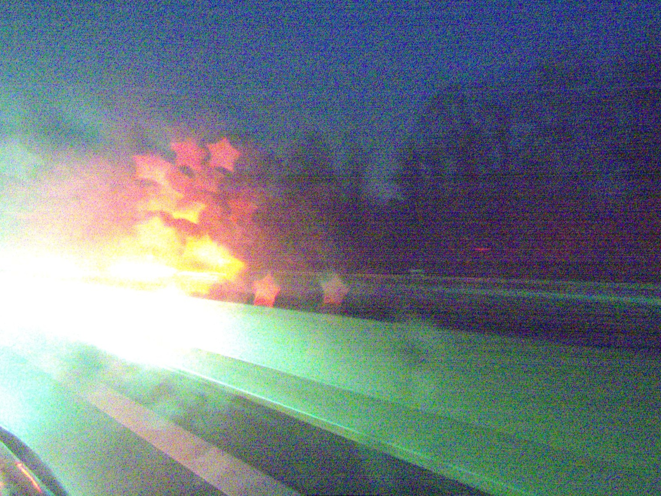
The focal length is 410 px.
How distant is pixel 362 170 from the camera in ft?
221

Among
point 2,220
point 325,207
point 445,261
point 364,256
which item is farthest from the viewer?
point 325,207

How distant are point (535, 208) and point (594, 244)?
637cm

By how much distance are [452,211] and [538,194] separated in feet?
26.4

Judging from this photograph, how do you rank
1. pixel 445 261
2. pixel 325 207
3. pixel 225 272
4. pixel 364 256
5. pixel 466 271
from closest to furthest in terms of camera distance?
pixel 225 272, pixel 466 271, pixel 445 261, pixel 364 256, pixel 325 207

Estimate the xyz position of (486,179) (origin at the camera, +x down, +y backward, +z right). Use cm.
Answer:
(-1047, -6328, 2443)

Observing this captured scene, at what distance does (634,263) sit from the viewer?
99.6ft

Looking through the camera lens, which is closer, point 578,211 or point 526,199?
point 526,199

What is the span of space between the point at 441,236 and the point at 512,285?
31.8 ft

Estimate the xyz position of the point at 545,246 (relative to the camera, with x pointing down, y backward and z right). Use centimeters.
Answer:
(-15, -3656, 1961)

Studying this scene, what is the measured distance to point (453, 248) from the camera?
137ft

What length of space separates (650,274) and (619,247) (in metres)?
4.42

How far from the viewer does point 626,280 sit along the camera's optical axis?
29.9 metres

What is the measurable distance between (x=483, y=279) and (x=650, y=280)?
10.7 metres

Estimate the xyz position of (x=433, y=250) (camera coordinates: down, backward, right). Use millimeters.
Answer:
(279, -43220, 10910)

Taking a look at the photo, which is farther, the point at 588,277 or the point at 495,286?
the point at 495,286

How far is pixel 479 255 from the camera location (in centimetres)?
3965

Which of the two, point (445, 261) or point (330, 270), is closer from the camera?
point (445, 261)

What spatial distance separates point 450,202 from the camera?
40373mm

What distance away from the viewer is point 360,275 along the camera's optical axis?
40.3 m

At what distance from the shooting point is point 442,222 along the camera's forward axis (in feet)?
135

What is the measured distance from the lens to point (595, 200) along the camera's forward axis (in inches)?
1826

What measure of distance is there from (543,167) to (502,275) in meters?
11.2
